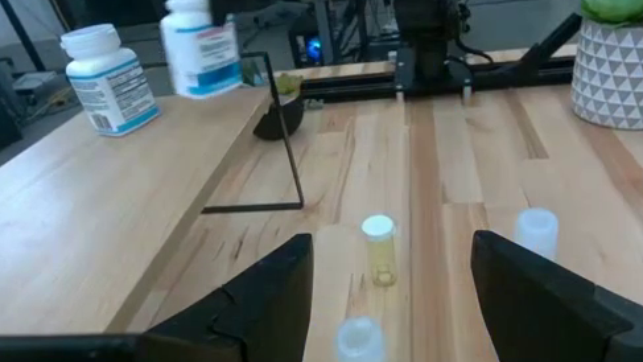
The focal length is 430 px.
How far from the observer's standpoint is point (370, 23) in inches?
132.48

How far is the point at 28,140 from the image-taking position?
333.7 centimetres

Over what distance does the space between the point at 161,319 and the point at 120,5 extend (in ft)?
17.263

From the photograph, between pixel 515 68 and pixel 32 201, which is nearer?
pixel 32 201

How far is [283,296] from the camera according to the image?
0.076 meters

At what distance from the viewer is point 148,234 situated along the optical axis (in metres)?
0.247

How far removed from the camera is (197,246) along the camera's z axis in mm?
472

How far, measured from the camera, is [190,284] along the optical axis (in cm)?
42.4

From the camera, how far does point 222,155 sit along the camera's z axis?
1.029 feet

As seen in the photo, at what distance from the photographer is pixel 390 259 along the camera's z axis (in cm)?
36.0

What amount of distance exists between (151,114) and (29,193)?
0.385ft

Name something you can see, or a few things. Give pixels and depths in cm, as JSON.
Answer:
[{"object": "blue-banded label", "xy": [201, 37], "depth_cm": 33.3}]

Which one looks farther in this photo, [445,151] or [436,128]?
[436,128]

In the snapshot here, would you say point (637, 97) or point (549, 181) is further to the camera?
point (637, 97)

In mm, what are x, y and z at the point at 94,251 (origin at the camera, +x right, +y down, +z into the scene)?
(-123, 38, 241)

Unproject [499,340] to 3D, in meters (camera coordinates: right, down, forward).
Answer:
(0.038, 0.033, 0.087)

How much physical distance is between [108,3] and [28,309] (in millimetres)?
5420

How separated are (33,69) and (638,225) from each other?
4900 millimetres
